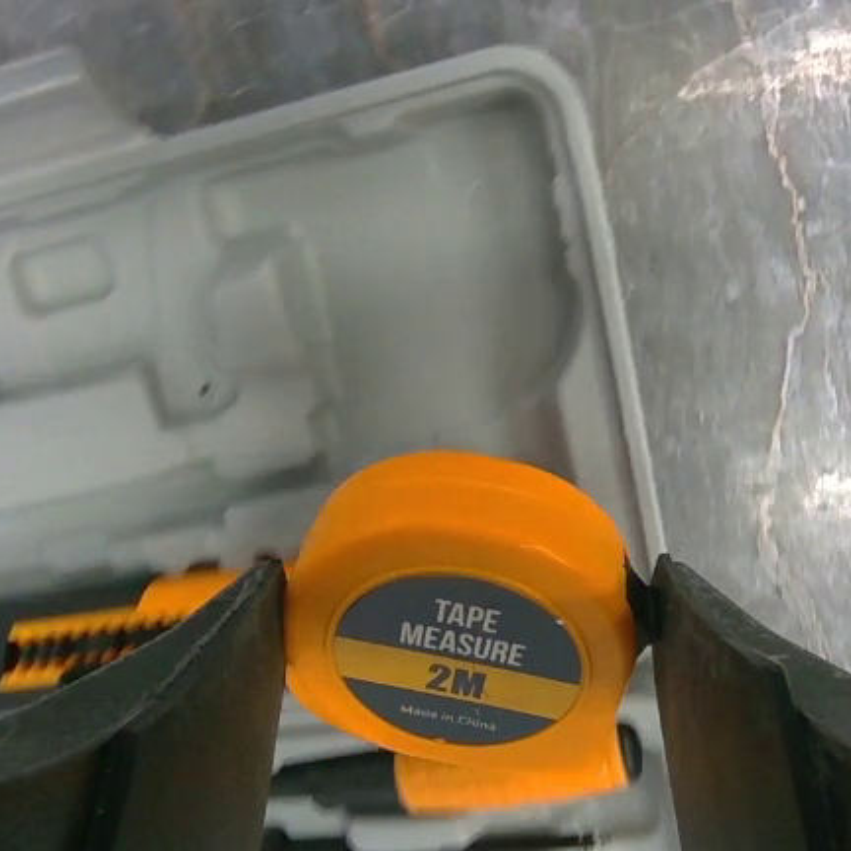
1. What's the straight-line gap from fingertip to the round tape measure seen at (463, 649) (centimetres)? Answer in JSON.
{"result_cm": 1.7}
